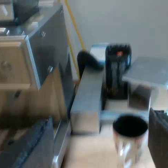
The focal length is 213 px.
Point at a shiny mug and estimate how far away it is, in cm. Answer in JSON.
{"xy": [130, 140], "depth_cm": 45.5}
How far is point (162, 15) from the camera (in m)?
1.118
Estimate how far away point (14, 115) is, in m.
0.596
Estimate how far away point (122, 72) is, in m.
0.676
